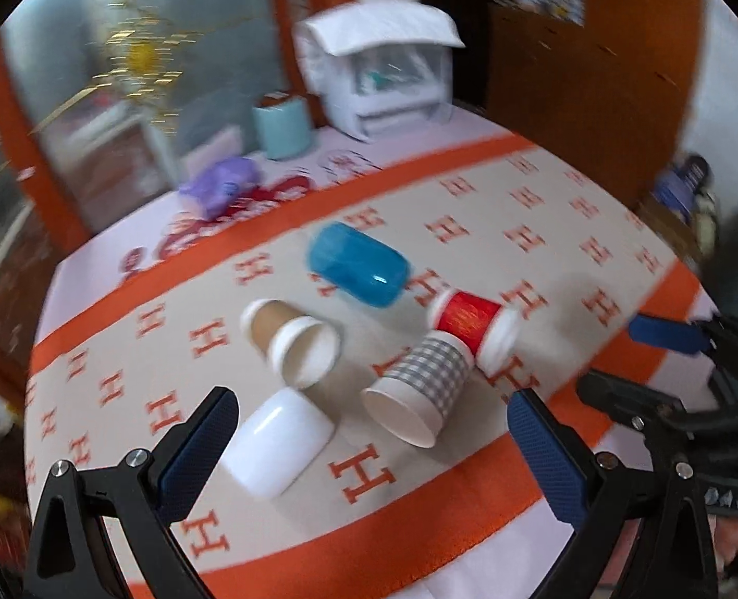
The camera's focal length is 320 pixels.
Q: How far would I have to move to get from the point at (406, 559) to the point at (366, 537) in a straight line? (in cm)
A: Roughly 4.0 centimetres in a straight line.
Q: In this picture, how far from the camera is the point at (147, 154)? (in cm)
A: Estimated at 54.9 centimetres.
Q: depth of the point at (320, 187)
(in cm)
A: The depth is 52.8 centimetres.
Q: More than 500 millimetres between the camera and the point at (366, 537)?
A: No.
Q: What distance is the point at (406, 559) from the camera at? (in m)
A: Close to 0.203 metres.
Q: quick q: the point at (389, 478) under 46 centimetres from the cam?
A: Yes.
